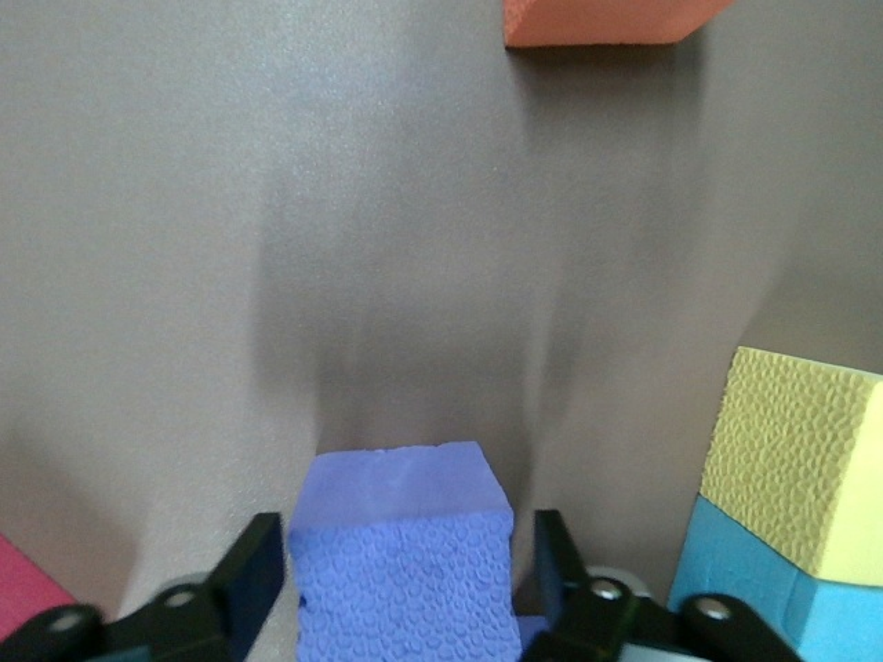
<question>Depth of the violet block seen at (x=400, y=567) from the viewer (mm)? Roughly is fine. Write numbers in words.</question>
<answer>One hundred thirty-three millimetres.</answer>
